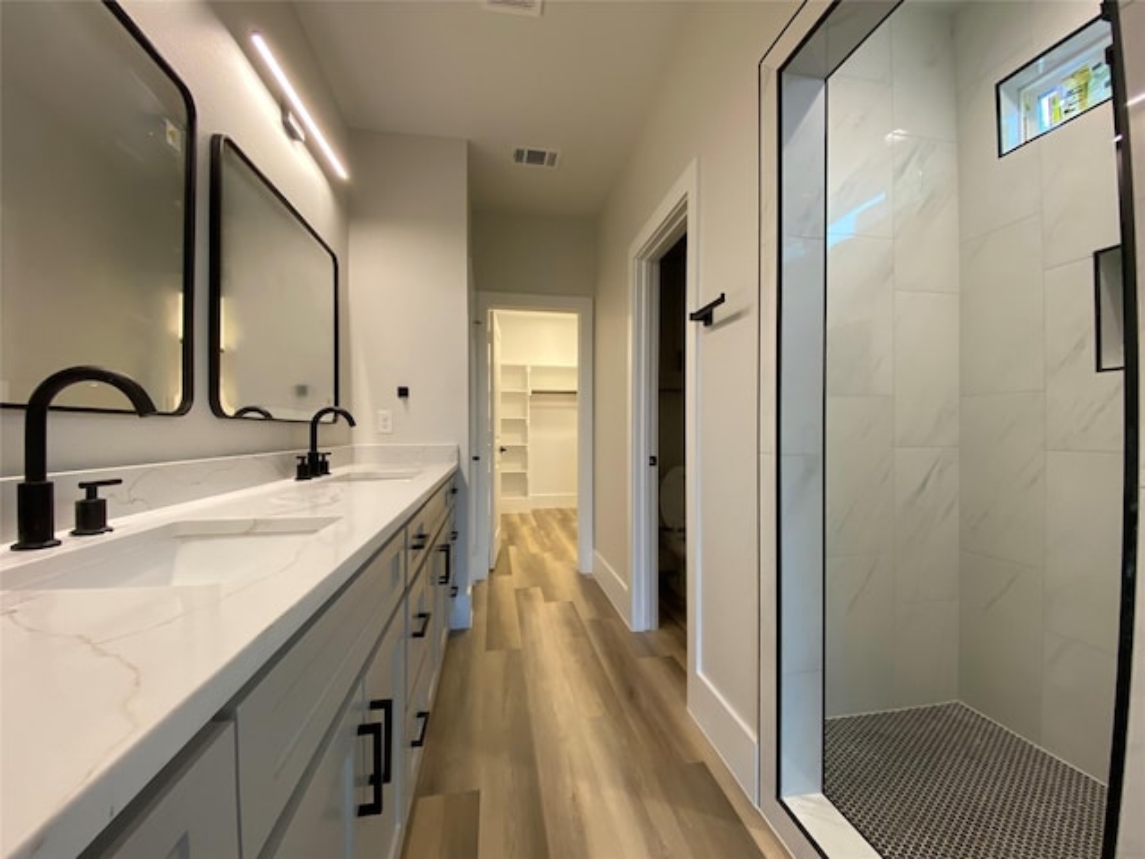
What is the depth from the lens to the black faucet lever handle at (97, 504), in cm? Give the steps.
Edge pixels: (98, 479), (97, 535)
True size parallel to the image plane ~ 9.6 cm
Size in pixels = sqrt((98 - 97)**2 + (535 - 479)**2) = 56 px
Focal length ~ 440 px
Depth = focal length * true size / size in pixels = 440 * 9.6 / 56 = 75.4 cm
